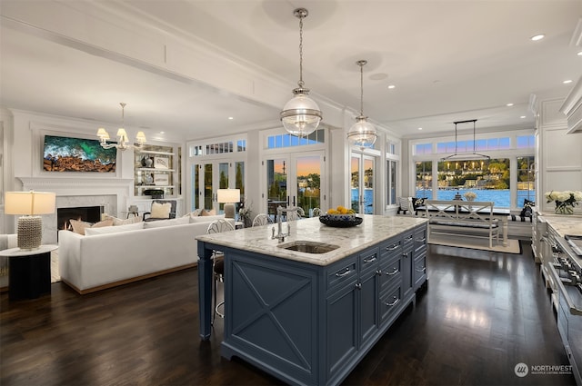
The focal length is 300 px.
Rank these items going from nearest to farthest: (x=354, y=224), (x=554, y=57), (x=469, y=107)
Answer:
(x=354, y=224) < (x=554, y=57) < (x=469, y=107)

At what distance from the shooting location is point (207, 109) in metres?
6.19

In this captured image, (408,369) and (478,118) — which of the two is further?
(478,118)

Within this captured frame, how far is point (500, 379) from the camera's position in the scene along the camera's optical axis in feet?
6.62

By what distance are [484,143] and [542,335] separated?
689 centimetres

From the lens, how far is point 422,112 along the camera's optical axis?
20.9 feet

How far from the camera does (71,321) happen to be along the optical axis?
2.86 m

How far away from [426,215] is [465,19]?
183 inches

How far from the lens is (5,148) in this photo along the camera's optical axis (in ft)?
20.3

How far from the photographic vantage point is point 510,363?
2188 millimetres

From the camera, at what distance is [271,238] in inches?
94.6

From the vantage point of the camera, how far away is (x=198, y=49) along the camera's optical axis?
3.29 metres

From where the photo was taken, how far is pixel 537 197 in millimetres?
5074

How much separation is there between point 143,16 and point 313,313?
9.56ft

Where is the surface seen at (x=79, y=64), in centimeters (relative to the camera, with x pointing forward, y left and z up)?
(392, 276, 168)

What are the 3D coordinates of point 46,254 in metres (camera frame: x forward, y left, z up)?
(3.56, 2.90, -0.73)

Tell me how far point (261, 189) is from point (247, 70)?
162 inches

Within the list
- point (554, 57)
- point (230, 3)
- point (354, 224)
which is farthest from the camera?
point (554, 57)

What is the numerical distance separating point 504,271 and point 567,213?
1.14 m

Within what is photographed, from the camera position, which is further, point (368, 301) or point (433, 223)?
point (433, 223)

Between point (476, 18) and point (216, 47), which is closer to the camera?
point (476, 18)

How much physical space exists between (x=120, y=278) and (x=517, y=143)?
919cm

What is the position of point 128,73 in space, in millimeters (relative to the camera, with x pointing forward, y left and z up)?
(4188, 2267, 1677)
